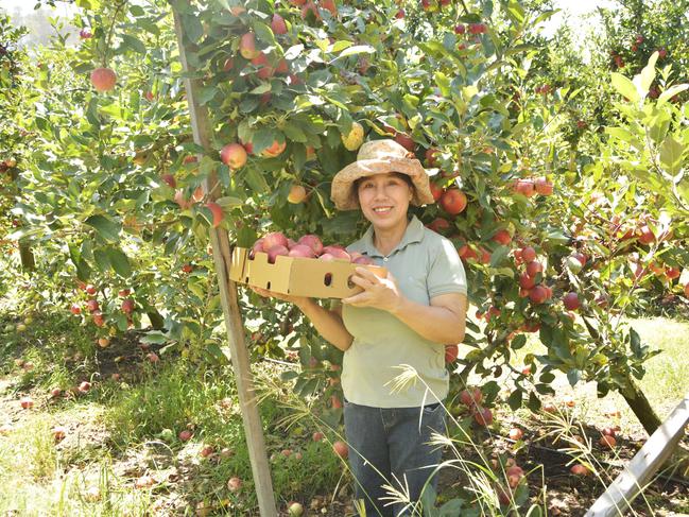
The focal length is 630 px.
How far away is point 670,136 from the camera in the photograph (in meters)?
1.32

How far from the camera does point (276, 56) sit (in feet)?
5.30

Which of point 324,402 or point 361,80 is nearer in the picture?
point 361,80

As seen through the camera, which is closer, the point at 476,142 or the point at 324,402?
the point at 476,142

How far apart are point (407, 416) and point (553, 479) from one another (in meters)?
1.38

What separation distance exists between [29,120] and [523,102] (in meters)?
2.70

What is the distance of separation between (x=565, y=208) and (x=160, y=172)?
167cm

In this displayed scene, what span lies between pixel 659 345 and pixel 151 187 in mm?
3897

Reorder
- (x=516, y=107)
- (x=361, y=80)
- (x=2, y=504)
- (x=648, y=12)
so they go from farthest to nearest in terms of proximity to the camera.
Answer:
(x=648, y=12) → (x=516, y=107) → (x=2, y=504) → (x=361, y=80)

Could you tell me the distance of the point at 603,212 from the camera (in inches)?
98.7

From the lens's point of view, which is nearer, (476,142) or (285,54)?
(285,54)

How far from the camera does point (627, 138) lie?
1.37 m

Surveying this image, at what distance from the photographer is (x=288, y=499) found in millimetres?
2707

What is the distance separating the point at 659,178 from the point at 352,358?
0.93 meters

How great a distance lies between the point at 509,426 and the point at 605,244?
3.82 ft

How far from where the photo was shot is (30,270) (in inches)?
192

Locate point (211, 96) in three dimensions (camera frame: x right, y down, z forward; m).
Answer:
(-0.33, -0.41, 1.57)

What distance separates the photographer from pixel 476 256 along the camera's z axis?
2.06 meters

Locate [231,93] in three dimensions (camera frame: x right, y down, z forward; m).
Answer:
(-0.29, -0.42, 1.61)

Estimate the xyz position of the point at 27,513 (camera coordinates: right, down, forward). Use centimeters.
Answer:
(-111, 89, 218)

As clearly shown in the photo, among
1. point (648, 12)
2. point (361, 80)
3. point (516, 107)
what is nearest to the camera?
point (361, 80)

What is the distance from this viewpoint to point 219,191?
5.97 ft

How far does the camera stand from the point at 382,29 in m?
2.34
